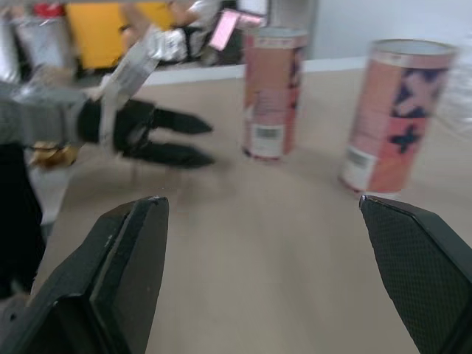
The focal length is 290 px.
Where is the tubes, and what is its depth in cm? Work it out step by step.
Pixel: (394, 113)
Endpoints: (356, 106), (428, 124)
Span in pixels = sqrt((428 - 356)**2 + (124 - 106)**2) = 74 px
True span ~ 6.5 cm
Distance = focal length * true span / span in pixels = 290 * 6.5 / 74 = 25.5 cm
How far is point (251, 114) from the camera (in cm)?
34.1
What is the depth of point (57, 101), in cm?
29.5
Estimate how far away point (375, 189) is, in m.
0.30
